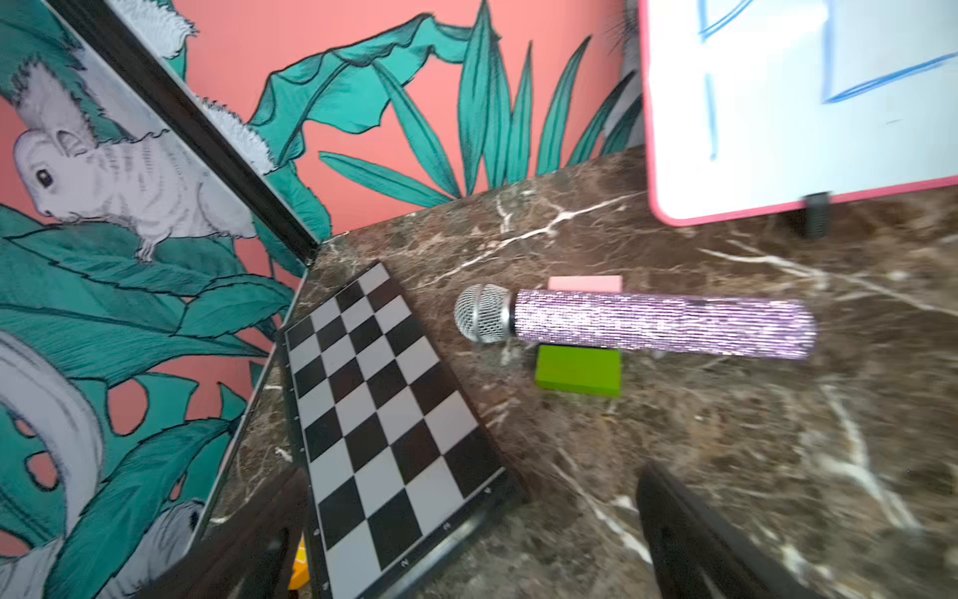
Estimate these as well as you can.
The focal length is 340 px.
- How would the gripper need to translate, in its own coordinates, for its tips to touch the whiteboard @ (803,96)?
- 0.24 m to the right / 0.10 m up / 0.21 m forward
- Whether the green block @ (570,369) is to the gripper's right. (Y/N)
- Y
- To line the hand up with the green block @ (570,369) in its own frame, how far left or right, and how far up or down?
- 0.08 m to the right / 0.07 m down
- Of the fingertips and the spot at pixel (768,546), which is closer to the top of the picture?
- the fingertips
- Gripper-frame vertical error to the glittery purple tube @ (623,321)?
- 0.04 m down
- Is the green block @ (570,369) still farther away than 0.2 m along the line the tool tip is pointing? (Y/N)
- N
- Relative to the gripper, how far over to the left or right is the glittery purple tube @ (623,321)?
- 0.11 m to the right
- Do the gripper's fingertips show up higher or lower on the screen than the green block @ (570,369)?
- lower
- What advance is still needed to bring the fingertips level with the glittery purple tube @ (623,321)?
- 0.14 m
